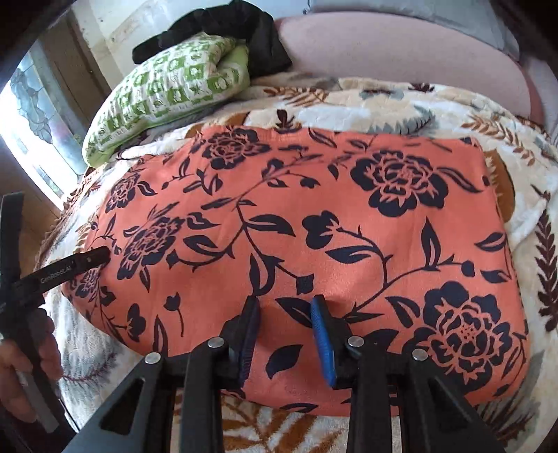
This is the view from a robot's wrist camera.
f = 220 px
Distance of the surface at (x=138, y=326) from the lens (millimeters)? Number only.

126

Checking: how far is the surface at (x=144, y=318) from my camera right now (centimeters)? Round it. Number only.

13

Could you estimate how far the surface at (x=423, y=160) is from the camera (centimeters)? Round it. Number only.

14

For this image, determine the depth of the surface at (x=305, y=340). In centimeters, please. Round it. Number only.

10

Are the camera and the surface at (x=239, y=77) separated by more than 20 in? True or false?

false

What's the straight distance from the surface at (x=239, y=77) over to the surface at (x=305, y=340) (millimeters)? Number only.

432

